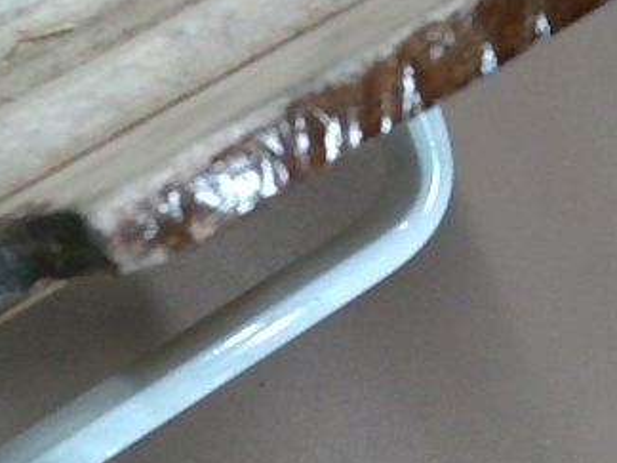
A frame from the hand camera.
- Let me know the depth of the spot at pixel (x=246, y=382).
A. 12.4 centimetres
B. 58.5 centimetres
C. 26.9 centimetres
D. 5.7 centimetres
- C
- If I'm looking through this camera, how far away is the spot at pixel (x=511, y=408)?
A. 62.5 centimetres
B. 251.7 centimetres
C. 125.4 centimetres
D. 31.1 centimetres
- D
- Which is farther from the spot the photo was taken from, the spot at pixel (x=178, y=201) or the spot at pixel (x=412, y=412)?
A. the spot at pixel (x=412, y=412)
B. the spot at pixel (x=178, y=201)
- A
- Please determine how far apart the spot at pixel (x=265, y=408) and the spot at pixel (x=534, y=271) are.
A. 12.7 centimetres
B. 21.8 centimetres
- A
